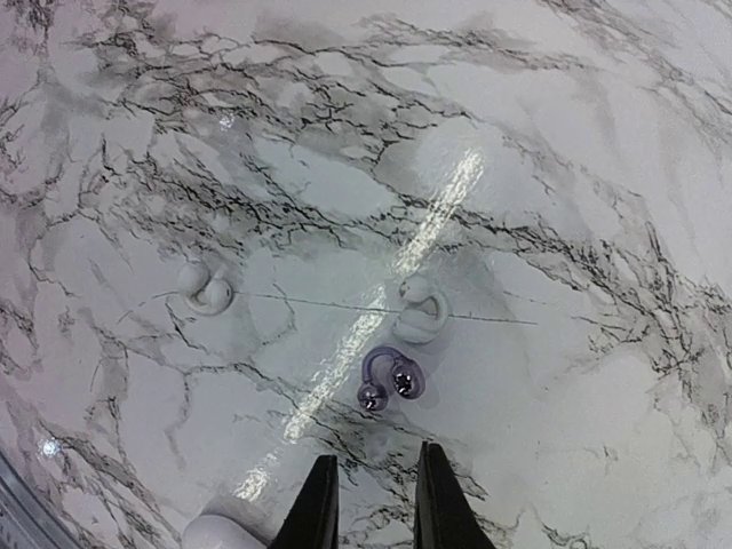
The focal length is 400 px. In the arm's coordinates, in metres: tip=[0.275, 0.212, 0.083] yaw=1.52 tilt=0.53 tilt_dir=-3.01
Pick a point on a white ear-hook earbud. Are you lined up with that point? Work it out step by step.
White ear-hook earbud: pixel (415, 326)
Spot straight below the gripper: (377, 402)
Gap right in the picture ~ 0.017 m
Gap up in the picture ~ 0.033 m
Picture right, in the arm's axes = (cos(yaw), sin(yaw)) = (cos(1.52), sin(1.52)) = (0.051, 0.999)
Picture up, in the arm's axes = (-sin(yaw), cos(yaw)) = (-0.999, 0.051)
Move = gap right * picture right + gap up * picture up = 0.017 * (0.051, 0.999) + 0.033 * (-0.999, 0.051) = (-0.032, 0.019) m
Target = tip + move = (0.275, 0.212) + (-0.032, 0.019) = (0.243, 0.231) m
Length of the move = sqrt((-0.032)**2 + 0.019**2) = 0.037 m
Lined up (within 0.02 m)? 0.037 >= 0.02, so no
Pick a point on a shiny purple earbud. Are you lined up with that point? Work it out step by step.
Shiny purple earbud: pixel (405, 374)
Spot straight below the gripper: (377, 402)
Gap right in the picture ~ 0.012 m
Gap up in the picture ~ 0.014 m
Picture right, in the arm's axes = (cos(yaw), sin(yaw)) = (cos(1.52), sin(1.52)) = (0.051, 0.999)
Picture up, in the arm's axes = (-sin(yaw), cos(yaw)) = (-0.999, 0.051)
Move = gap right * picture right + gap up * picture up = 0.012 * (0.051, 0.999) + 0.014 * (-0.999, 0.051) = (-0.013, 0.013) m
Target = tip + move = (0.275, 0.212) + (-0.013, 0.013) = (0.262, 0.225) m
Length of the move = sqrt((-0.013)**2 + 0.013**2) = 0.018 m
Lined up (within 0.02 m)? 0.018 < 0.02, so yes
